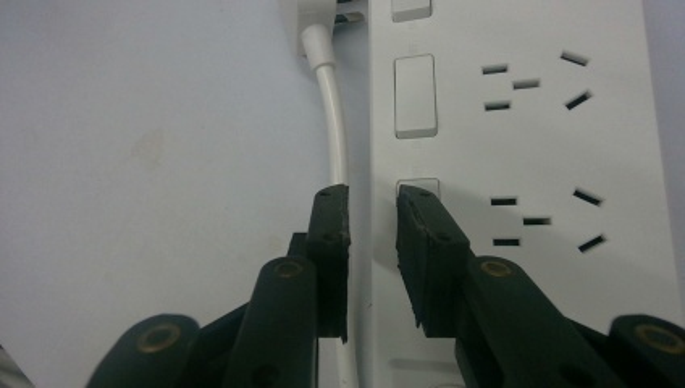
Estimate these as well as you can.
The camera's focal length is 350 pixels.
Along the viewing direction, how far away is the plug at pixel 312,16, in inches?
That's 5.3 inches.
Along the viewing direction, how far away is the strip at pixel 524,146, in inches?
That's 4.4 inches.
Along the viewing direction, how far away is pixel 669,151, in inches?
That's 4.7 inches.
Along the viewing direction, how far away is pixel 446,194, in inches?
That's 4.6 inches.
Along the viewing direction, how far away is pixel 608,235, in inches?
That's 4.0 inches.
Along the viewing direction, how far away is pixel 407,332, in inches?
That's 4.0 inches.
